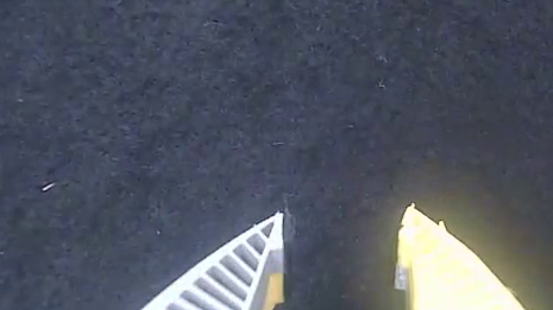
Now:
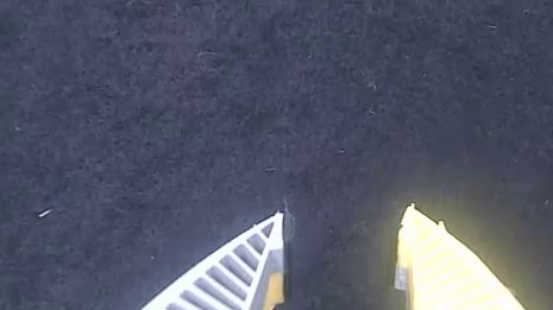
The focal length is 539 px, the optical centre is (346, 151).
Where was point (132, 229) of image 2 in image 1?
[137, 204]
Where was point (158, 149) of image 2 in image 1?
[164, 122]
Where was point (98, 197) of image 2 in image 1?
[102, 171]
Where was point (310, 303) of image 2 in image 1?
[319, 280]
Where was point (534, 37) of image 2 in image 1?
[550, 10]
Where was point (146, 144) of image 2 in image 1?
[151, 117]
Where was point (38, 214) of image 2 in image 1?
[42, 187]
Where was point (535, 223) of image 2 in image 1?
[548, 202]
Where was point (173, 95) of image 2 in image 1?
[178, 67]
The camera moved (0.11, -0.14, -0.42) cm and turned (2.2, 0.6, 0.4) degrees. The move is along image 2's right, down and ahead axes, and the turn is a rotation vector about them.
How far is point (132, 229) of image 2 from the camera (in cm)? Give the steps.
Same point in image 1: (137, 204)
Lens distortion: small
Without the rotation = (137, 204) rotated by (-2.2, -0.6, -0.4) degrees = (130, 227)
Disparity in x = 130 - 132 = -2 px, too small to triangulate
Depth by eye: about 15.0 cm
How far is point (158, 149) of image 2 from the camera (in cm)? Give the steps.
Same point in image 1: (164, 122)
Lens distortion: small
Without the rotation = (164, 122) rotated by (-2.2, -0.6, -0.4) degrees = (158, 144)
Disparity in y = 144 - 149 = -5 px, too small to triangulate
Depth by eye: about 16.0 cm
